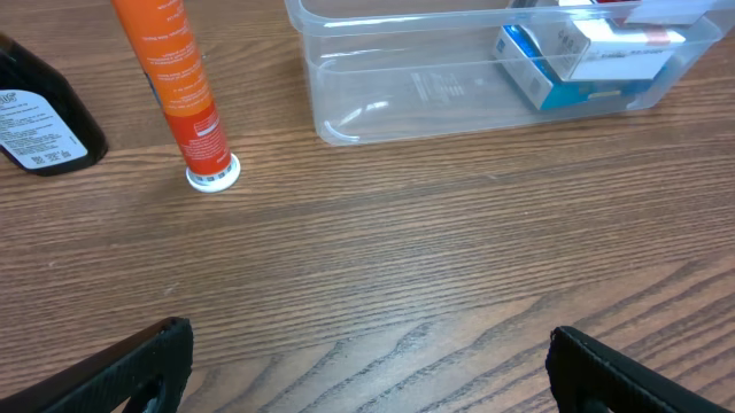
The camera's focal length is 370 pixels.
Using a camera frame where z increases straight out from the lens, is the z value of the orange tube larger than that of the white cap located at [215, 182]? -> no
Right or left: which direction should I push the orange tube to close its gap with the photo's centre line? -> right
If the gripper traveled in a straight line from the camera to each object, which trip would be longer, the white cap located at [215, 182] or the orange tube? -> the white cap
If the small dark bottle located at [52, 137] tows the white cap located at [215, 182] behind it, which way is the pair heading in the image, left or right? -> left
